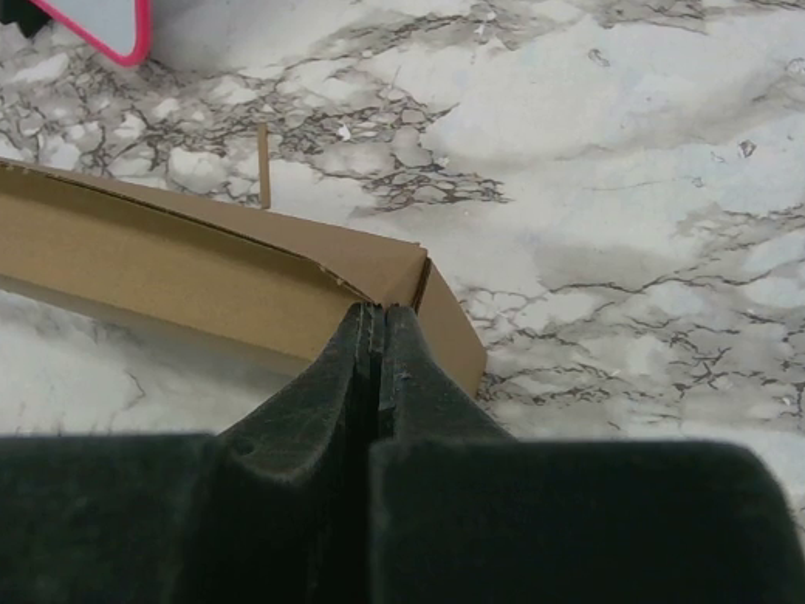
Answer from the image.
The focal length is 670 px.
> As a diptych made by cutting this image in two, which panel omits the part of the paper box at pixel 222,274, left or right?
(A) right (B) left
A
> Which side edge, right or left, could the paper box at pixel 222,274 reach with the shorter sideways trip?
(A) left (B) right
A
